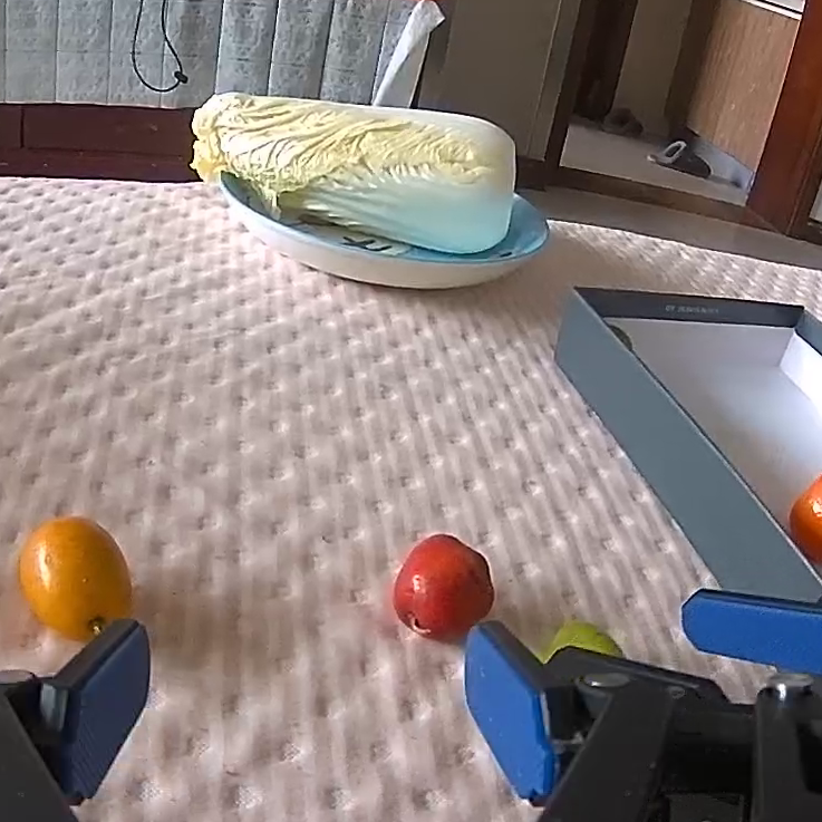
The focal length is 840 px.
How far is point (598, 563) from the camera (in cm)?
29.7
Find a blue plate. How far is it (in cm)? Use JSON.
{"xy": [519, 253], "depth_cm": 45.2}
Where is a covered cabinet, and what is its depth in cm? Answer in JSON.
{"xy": [145, 30], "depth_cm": 157.0}
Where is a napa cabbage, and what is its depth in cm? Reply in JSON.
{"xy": [368, 164], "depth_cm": 45.8}
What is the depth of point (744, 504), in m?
0.276
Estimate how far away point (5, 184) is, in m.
0.524
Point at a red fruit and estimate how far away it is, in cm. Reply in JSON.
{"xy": [443, 588], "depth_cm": 24.5}
